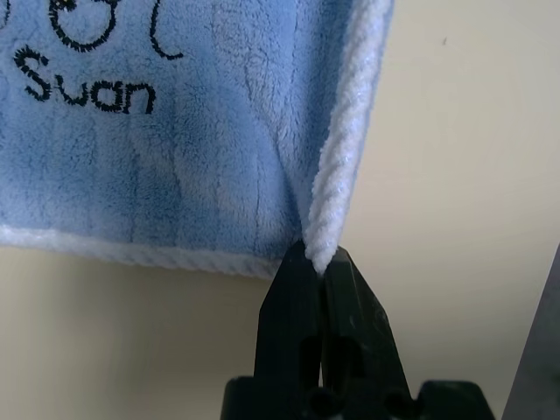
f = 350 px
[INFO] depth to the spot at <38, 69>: 10.0 cm
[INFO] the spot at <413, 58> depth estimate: 12.6 cm
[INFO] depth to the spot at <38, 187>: 10.7 cm
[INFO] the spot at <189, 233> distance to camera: 11.2 cm
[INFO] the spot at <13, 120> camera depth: 10.3 cm
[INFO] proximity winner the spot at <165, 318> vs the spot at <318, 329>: the spot at <318, 329>
